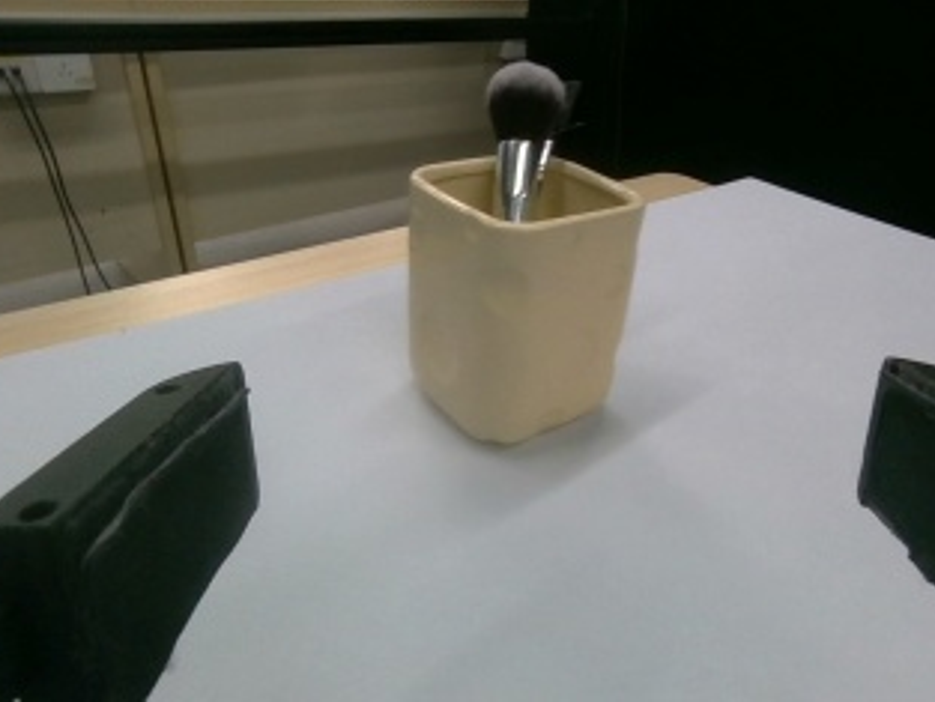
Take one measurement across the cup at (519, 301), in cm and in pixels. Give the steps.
Physical size: about 9.5 cm
Endpoints: (410, 301), (625, 301)
Size in the image = 625 - 410 = 215 px
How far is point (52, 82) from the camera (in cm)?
112.1
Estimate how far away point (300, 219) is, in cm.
159.0
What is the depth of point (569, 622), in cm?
22.0
